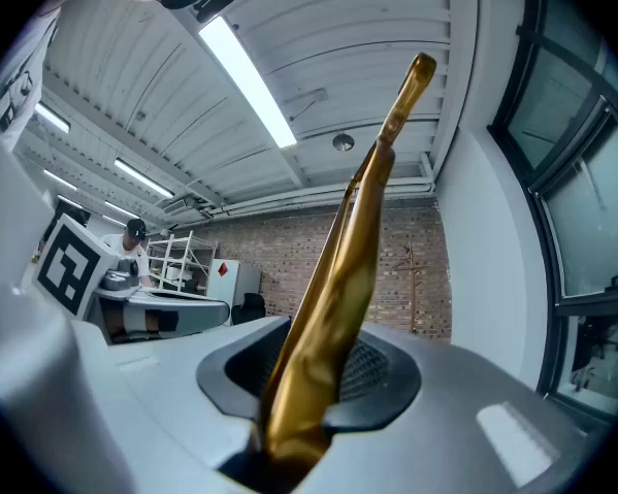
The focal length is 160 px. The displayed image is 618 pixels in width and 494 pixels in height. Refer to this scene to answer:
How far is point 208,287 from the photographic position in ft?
6.087

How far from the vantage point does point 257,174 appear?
2.183m

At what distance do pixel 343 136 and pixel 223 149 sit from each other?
1.541 metres

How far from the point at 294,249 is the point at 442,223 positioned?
199.9 centimetres

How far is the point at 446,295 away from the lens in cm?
136.9

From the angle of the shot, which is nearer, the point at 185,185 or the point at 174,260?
the point at 185,185

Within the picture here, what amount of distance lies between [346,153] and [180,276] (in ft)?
10.945

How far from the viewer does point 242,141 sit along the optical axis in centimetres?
157.0

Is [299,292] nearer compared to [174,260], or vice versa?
[299,292]

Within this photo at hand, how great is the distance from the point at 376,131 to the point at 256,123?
47.99 inches

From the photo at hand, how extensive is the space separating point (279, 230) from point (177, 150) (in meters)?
1.946

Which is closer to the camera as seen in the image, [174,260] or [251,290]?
[251,290]

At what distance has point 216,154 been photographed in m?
1.742

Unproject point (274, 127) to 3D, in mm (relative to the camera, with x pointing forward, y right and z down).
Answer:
(1078, -283, -987)

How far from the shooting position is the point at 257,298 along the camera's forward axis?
5.193 ft

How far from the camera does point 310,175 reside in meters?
2.134

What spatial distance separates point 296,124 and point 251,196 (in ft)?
5.393

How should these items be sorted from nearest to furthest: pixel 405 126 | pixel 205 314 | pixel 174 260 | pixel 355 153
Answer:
pixel 205 314 → pixel 405 126 → pixel 355 153 → pixel 174 260

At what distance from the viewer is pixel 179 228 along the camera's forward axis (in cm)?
377.0

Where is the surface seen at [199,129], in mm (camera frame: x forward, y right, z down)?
(1329, -1287, -1368)

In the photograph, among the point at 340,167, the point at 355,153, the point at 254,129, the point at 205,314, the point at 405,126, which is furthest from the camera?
the point at 340,167

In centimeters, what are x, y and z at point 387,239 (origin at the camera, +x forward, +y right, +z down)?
(179.5, 96.4, -8.5)

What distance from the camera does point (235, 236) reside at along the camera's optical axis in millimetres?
2763
